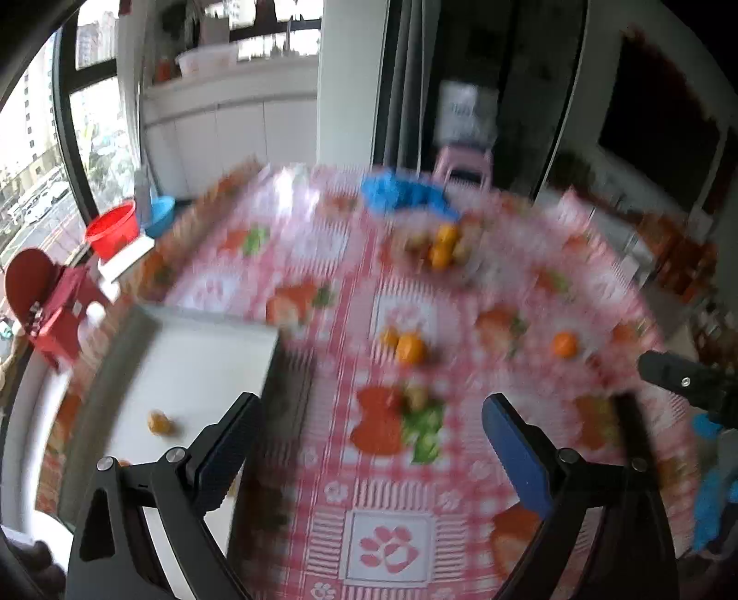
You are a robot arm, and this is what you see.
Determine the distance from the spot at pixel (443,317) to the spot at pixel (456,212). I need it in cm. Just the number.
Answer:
26.6
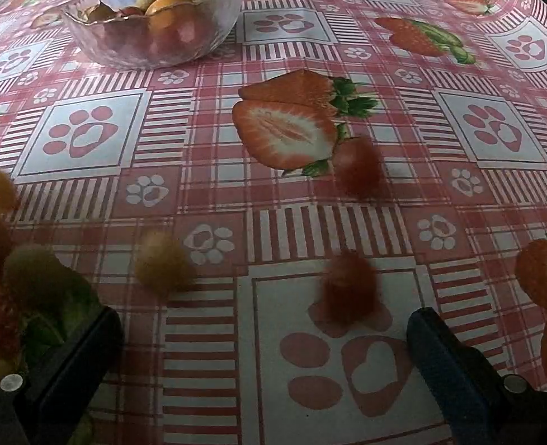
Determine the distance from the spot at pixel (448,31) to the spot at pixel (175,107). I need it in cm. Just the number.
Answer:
27.0
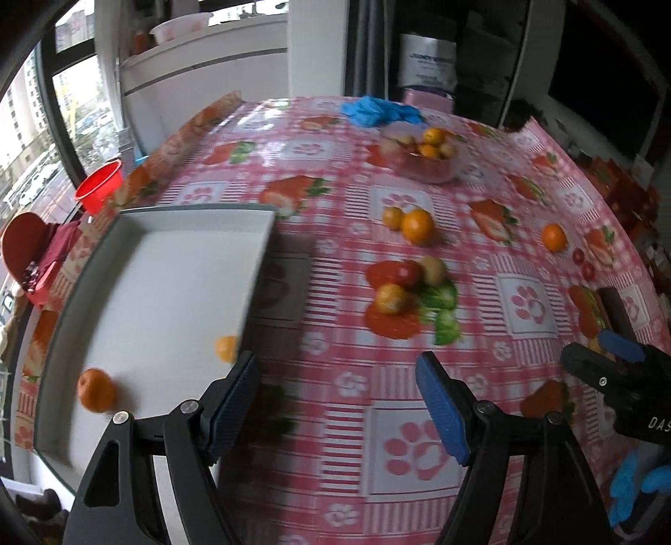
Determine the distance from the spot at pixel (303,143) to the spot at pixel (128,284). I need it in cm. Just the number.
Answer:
31.4
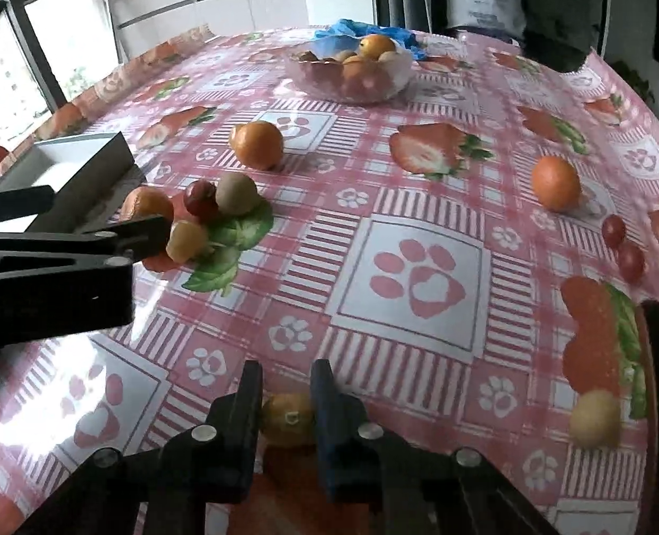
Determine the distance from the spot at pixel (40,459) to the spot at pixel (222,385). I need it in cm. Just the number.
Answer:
11.6
